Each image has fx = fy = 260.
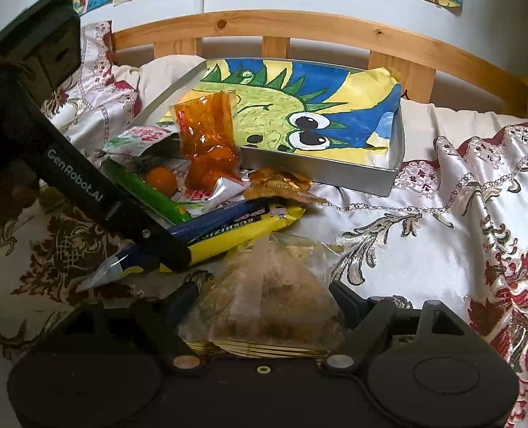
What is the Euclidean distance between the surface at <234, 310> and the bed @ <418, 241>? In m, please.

0.146 m

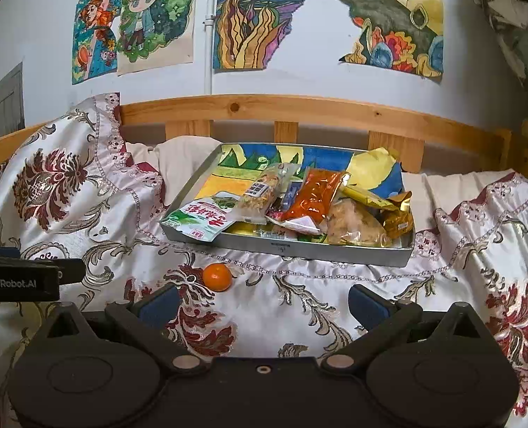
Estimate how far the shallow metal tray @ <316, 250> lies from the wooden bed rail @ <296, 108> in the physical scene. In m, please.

0.296 m

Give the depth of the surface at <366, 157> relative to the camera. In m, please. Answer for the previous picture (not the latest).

0.270 m

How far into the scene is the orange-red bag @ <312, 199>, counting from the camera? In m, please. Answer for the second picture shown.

0.345 m

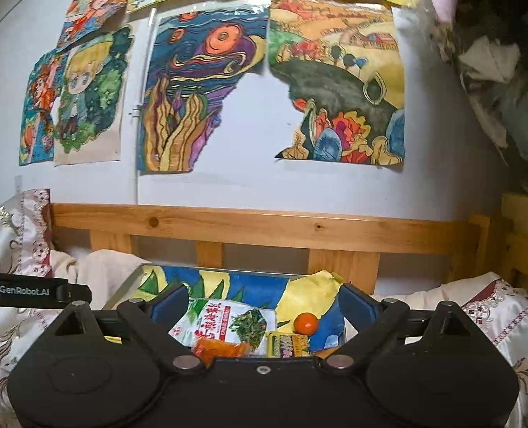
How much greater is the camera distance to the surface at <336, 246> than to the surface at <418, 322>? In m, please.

0.321 m

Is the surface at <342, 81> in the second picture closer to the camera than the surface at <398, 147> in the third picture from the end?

no

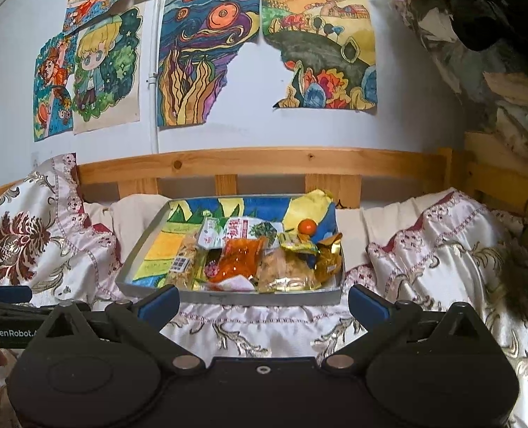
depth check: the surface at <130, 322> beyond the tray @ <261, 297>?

no

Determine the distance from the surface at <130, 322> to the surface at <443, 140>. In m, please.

0.692 m

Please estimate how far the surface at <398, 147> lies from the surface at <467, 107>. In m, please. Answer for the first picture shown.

0.264 m

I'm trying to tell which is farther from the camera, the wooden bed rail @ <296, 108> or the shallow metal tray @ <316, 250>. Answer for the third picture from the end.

the wooden bed rail

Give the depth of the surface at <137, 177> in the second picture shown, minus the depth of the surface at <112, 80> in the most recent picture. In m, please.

-0.123 m

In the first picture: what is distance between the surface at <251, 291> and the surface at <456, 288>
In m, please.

0.144 m

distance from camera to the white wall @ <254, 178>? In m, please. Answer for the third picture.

0.473 m

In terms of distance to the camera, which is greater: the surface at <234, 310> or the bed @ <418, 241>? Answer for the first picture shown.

the bed @ <418, 241>

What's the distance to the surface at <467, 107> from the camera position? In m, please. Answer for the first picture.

0.330 m

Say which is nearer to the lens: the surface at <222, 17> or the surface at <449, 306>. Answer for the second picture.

the surface at <449, 306>

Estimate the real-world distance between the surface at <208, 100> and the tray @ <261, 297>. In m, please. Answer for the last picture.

0.455 m

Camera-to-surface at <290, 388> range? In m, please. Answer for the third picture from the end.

0.047 m

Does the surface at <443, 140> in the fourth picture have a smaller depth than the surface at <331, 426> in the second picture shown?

no

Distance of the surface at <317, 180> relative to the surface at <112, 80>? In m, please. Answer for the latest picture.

0.602 m

